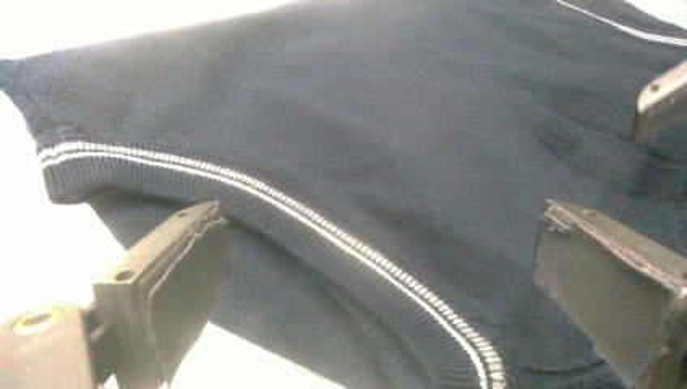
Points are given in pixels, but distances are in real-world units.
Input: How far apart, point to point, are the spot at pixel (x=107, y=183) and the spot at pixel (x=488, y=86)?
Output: around 23.8cm
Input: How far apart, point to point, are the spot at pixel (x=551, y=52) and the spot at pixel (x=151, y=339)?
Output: around 33.5cm
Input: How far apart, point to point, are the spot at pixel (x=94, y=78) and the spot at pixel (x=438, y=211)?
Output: around 19.1cm
